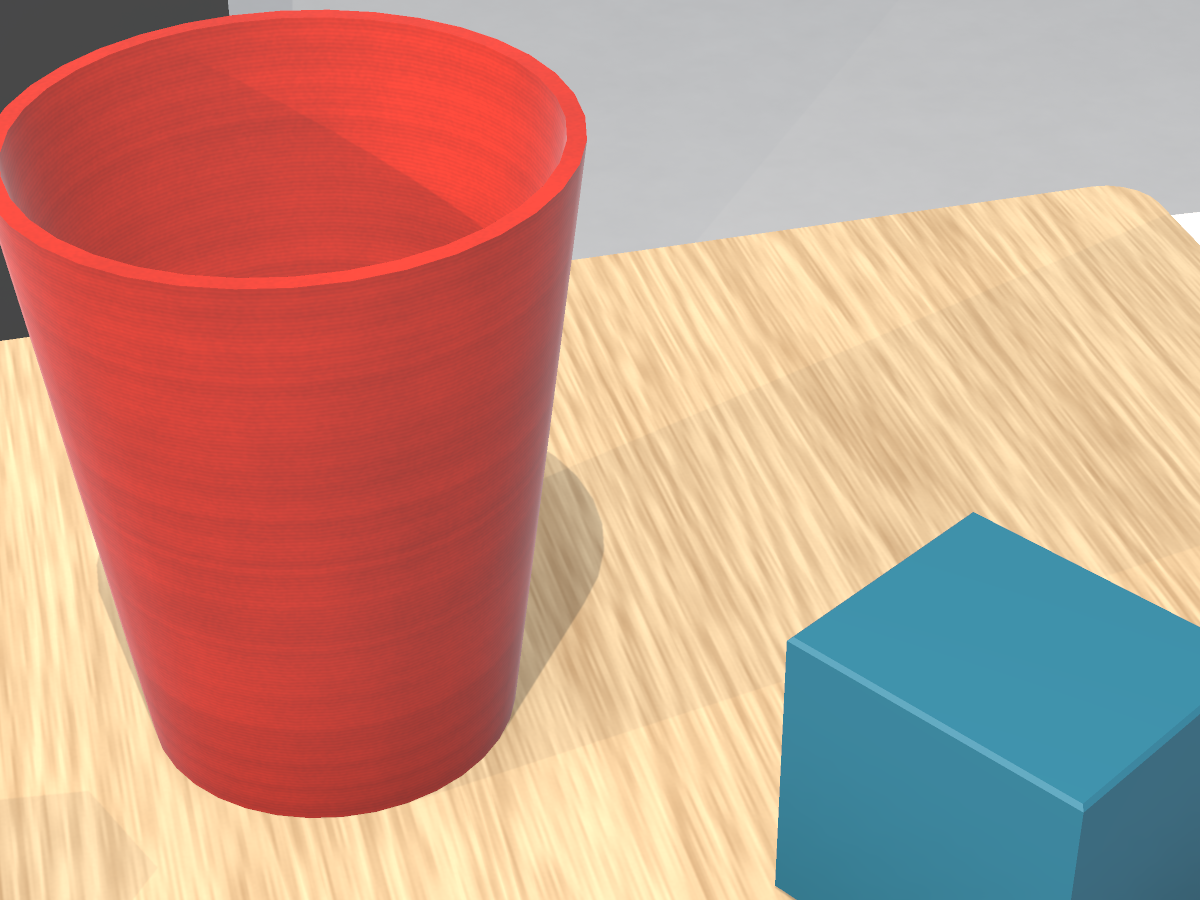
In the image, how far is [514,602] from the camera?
0.396 meters

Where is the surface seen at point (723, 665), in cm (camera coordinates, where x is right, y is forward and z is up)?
(2.2, 43.1, -3.8)

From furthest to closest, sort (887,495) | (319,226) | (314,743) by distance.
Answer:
(887,495), (319,226), (314,743)

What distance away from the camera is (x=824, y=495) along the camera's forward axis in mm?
473

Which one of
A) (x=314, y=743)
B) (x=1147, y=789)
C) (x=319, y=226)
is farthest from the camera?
(x=319, y=226)

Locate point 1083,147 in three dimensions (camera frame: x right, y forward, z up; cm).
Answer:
(47.9, 240.1, 30.0)

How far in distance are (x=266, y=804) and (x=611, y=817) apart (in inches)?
2.23

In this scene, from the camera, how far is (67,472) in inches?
18.95

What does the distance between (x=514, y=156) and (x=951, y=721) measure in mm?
117

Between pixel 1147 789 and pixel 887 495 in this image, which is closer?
pixel 1147 789

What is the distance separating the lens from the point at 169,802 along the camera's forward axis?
40.2 cm

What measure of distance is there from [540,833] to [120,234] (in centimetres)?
12.0

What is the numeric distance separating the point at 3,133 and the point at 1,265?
1131 mm

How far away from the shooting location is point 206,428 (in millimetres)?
344

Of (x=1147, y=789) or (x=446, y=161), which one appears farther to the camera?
(x=446, y=161)

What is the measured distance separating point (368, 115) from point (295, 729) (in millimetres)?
103

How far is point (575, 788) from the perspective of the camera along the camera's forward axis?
1.327 feet

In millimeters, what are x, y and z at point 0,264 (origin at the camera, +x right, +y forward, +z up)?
(-361, 1459, 112)

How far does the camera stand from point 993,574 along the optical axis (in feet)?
1.208

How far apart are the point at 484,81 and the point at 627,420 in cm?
12.0

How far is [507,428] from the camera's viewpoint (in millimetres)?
365

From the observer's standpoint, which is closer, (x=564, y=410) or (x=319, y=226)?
(x=319, y=226)

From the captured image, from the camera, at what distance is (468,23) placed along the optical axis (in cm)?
265.0
